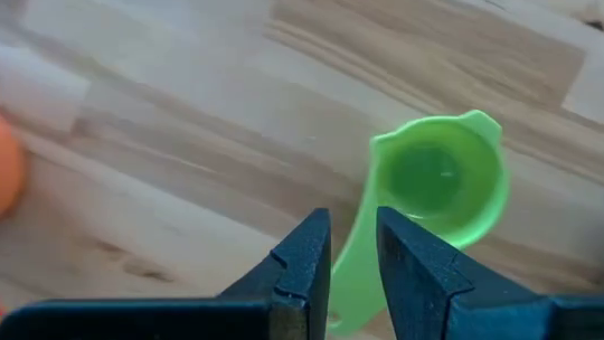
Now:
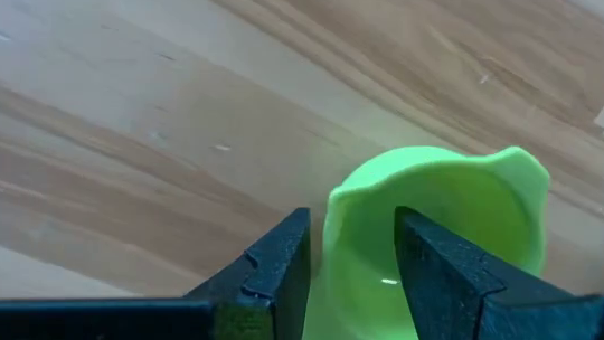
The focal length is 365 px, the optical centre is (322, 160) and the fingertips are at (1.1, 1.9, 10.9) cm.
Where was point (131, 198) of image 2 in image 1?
[261, 171]
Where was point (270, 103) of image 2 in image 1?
[336, 108]
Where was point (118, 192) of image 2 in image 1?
[252, 168]
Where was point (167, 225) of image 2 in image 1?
[280, 187]
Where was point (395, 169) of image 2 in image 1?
[407, 126]
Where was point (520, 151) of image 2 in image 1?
[481, 113]
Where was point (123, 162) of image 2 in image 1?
[256, 149]
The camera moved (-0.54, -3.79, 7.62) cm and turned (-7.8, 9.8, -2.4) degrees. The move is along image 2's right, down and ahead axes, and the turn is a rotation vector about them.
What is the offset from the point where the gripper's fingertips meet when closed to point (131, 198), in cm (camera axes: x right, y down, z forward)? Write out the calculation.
Match in image 1: (261, 171)
Lens distortion: small
With the camera's turn undone = (261, 171) rotated by (7.8, -9.8, 2.4) degrees = (194, 116)
Parallax in y = 116 - 198 = -82 px
Pixels from centre = 116 - 160 = -44 px
Depth = (focal length × move down - pixels from centre × move ahead) / parallax = (365 × (-3.79) - (-44) × 7.62) / (-82) = (-1383.35 - (-335.28)) / (-82) = -1048.07 / (-82) = 12.8 cm
Right of the camera = (x - centre x) × depth / focal length = (131 - 322) × 12.8 / 365 = -6.7 cm
Down from the camera = (y - centre y) × depth / focal length = (198 - 160) × 12.8 / 365 = 1.3 cm
From the fingertips = (right, down, depth) - fingertips = (-6.7, 1.3, 12.8) - (1.1, 1.9, 10.9) = (-7.8, -0.6, 1.9) cm
Is that point where the fingertips would close? no
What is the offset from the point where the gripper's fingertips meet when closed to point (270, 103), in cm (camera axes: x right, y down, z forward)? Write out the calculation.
Match in image 1: (336, 108)
Lens distortion: small
With the camera's turn undone = (336, 108) rotated by (7.8, -9.8, 2.4) degrees = (276, 55)
Parallax in y = 55 - 103 = -48 px
Pixels from centre = 55 - 160 = -105 px
Depth = (focal length × move down - pixels from centre × move ahead) / parallax = (365 × (-3.79) - (-105) × 7.62) / (-48) = (-1383.35 - (-800.1)) / (-48) = -583.25 / (-48) = 12.2 cm
Right of the camera = (x - centre x) × depth / focal length = (270 - 322) × 12.2 / 365 = -1.7 cm
Down from the camera = (y - centre y) × depth / focal length = (103 - 160) × 12.2 / 365 = -1.9 cm
From the fingertips = (right, down, depth) - fingertips = (-1.7, -1.9, 12.2) - (1.1, 1.9, 10.9) = (-2.8, -3.8, 1.3) cm
Is that point where the fingertips would close? no
